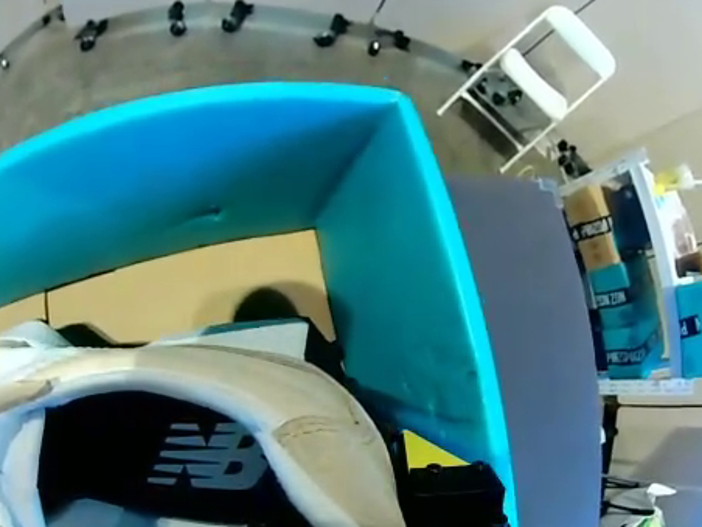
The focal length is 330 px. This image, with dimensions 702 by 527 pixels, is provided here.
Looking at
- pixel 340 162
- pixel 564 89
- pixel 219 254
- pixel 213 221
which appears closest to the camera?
pixel 340 162

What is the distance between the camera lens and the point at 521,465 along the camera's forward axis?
240 millimetres

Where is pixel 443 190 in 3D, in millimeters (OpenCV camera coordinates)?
(30, -25, 105)

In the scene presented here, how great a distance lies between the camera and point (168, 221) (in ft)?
0.506

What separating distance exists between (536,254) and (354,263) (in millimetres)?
251

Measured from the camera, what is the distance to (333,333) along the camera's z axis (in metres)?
0.220

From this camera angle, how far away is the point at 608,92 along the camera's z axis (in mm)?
1211

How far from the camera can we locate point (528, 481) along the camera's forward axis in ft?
0.783

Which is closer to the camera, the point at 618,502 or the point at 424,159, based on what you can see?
the point at 424,159

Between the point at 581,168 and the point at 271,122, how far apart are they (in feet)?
7.524

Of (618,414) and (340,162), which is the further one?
(618,414)

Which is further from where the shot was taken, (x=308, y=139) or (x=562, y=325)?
(x=562, y=325)

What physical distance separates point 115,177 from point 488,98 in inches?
79.20

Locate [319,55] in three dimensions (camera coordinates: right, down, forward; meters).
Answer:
(-0.172, -0.999, 1.329)

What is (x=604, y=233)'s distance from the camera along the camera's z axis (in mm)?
867

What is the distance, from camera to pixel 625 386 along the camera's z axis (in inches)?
30.54

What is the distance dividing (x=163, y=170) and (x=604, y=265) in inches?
48.03

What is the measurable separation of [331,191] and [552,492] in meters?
0.375

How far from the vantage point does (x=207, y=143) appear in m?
0.109

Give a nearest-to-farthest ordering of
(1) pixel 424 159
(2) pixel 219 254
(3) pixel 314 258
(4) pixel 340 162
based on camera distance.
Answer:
(1) pixel 424 159, (4) pixel 340 162, (2) pixel 219 254, (3) pixel 314 258

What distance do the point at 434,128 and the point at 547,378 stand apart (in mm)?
1375

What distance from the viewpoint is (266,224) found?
0.202 metres

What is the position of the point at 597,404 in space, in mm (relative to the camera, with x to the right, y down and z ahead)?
(316, 171, 303)
